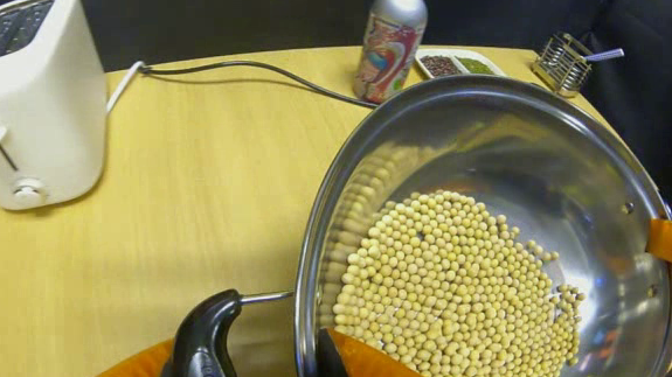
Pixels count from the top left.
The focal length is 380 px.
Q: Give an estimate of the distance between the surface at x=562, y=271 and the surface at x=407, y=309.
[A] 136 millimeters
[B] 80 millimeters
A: A
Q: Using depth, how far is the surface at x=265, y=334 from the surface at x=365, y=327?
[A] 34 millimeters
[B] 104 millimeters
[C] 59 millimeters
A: B
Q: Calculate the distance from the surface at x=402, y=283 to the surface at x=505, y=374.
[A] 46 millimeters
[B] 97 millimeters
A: B
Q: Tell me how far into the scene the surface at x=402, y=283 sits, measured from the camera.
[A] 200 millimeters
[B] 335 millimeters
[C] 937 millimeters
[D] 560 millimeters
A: A
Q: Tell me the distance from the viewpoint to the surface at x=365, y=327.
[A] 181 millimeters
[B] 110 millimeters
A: A
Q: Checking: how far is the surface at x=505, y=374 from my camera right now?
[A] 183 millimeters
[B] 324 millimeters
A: A
